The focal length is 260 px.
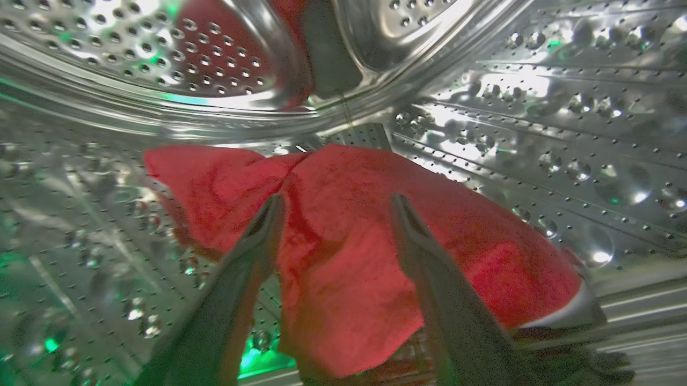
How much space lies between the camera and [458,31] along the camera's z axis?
259mm

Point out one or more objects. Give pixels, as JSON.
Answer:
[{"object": "red garment", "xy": [344, 306]}, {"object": "washer drum", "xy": [536, 133]}]
